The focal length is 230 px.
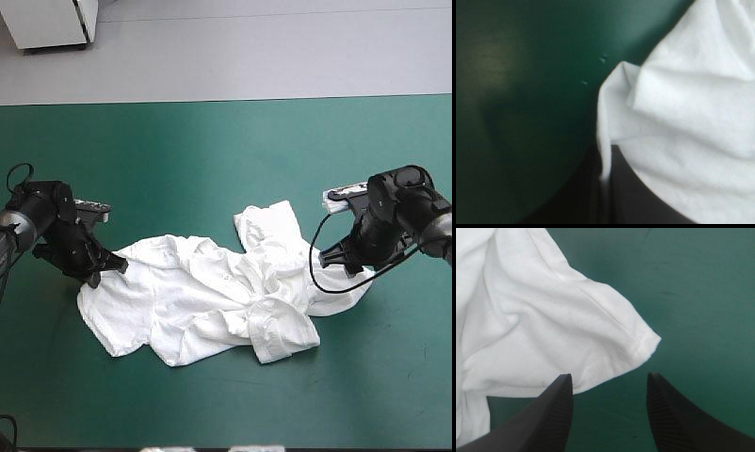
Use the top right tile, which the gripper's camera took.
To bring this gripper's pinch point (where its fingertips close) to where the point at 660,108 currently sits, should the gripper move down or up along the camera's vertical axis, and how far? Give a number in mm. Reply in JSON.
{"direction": "up", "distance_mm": 28}

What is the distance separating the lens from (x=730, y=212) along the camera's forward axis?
0.136m

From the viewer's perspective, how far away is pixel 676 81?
10.5 centimetres

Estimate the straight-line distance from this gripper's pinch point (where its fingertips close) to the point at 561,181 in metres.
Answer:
0.027

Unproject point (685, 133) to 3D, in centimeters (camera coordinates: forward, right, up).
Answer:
(11.3, 4.0, -1.6)

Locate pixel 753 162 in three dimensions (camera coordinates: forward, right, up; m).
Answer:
(0.122, 0.078, -0.032)

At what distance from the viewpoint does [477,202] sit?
0.410 ft

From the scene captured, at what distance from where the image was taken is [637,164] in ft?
0.386

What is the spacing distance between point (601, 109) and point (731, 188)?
0.276ft

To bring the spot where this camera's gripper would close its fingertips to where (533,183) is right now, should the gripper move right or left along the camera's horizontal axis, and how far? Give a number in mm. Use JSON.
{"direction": "left", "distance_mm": 39}

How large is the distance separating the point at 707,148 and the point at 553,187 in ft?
0.272

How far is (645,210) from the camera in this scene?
6.4cm

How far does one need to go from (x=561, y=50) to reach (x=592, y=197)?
5.8 cm

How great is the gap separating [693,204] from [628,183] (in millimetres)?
72

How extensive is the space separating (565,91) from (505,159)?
0.048 metres

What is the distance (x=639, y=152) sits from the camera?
0.382 ft

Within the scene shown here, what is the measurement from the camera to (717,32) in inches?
3.90

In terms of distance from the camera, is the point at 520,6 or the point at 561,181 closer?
the point at 520,6

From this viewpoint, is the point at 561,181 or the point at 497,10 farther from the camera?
the point at 561,181

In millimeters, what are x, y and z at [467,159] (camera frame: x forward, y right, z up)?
(113, -66, -28)

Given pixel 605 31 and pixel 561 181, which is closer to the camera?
pixel 605 31

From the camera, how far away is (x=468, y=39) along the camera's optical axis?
0.091 m

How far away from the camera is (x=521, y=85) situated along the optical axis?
100 mm

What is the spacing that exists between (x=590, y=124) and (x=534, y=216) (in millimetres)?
55

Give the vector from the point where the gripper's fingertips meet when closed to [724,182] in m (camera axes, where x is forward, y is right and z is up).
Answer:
(0.003, 0.062, -0.012)
